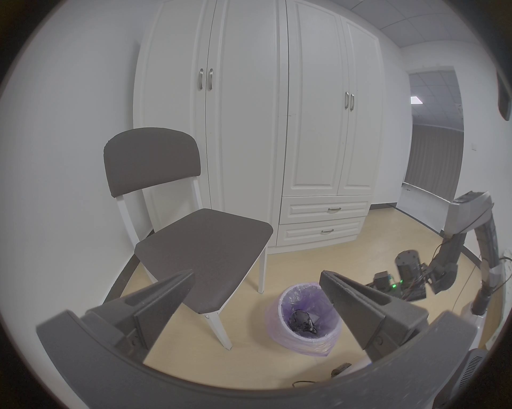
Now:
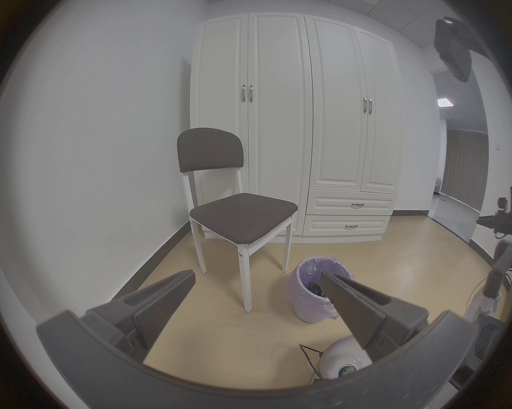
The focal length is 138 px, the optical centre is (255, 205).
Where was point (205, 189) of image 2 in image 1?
[157, 204]
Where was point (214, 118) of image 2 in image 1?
[162, 112]
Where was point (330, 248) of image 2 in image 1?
[307, 255]
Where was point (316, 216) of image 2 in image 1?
[290, 225]
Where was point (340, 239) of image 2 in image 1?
[316, 244]
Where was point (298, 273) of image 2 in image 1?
[280, 310]
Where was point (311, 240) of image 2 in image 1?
[285, 249]
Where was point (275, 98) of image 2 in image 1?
[242, 86]
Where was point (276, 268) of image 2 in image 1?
[251, 288]
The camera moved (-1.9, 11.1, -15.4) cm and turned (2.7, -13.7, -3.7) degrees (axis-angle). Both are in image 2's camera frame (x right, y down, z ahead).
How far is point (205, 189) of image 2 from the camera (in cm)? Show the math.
Same point in image 1: (157, 204)
Lens distortion: too large to triangulate
Depth ≈ 94.7 cm
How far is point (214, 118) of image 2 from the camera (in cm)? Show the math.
Same point in image 1: (162, 112)
Lens distortion: too large to triangulate
Depth ≈ 77.8 cm
